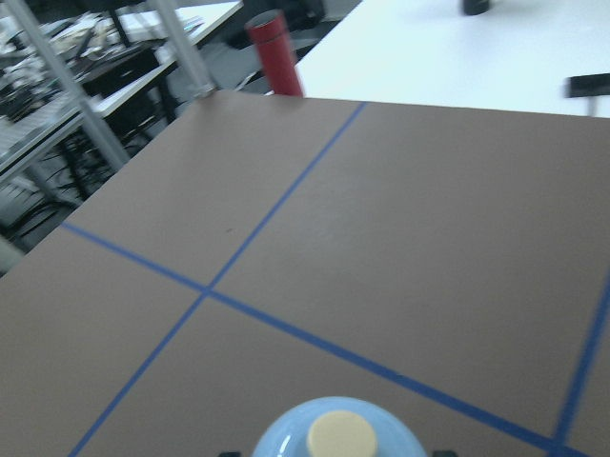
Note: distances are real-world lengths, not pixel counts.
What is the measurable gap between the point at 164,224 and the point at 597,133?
0.607m

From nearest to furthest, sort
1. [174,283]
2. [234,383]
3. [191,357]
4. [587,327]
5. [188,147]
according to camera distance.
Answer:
[587,327]
[234,383]
[191,357]
[174,283]
[188,147]

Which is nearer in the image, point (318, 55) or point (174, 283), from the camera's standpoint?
point (174, 283)

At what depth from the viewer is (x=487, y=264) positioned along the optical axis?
1.521 feet

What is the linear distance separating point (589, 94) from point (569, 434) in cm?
47.5

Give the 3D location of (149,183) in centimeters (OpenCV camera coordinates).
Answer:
(-28.0, -8.5, 79.6)

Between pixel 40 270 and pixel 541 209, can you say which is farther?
pixel 40 270

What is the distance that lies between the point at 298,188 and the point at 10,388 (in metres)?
0.462

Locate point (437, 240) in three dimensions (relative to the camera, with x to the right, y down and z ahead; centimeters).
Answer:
(15.2, 1.2, 50.5)

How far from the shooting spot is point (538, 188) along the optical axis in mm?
507

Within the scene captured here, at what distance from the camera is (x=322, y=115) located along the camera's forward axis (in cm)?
75.9

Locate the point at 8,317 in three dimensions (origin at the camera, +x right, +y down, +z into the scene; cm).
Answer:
(-45.1, 13.3, 66.9)

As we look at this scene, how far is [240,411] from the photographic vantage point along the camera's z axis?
444 mm

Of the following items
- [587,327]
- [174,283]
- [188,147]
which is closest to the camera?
[587,327]

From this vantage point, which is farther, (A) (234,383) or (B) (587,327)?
(A) (234,383)

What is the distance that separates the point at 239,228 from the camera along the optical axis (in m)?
0.631

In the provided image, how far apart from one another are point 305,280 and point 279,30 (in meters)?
0.469

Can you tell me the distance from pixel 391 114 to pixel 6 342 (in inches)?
26.12

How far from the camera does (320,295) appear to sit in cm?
50.8

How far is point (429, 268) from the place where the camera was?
0.485 m

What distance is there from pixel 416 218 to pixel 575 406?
0.254m

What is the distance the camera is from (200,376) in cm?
48.7

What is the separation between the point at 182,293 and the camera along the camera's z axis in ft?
1.907
